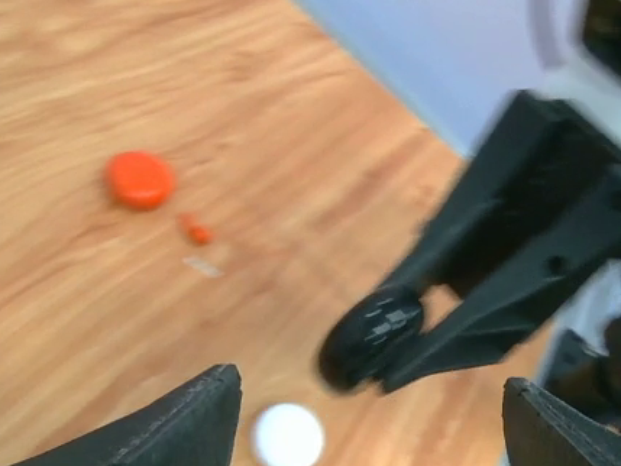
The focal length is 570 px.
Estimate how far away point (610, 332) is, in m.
0.489
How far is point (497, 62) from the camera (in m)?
0.706
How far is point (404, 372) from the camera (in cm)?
21.1
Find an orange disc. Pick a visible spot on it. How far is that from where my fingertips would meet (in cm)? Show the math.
Where the fingertips would meet: pixel (366, 382), depth ≈ 14.9 cm
Orange disc: pixel (139, 177), depth ≈ 42.4 cm
Ahead = object depth − fingertip depth = 42.4 − 14.9 = 27.5 cm
Right of the fingertips ≈ -17.2 cm
Down from the fingertips ≈ -12.0 cm
Total distance = √(ahead² + right² + down²) = √(27.5² + (-17.2)² + (-12.0)²) = 34.6 cm
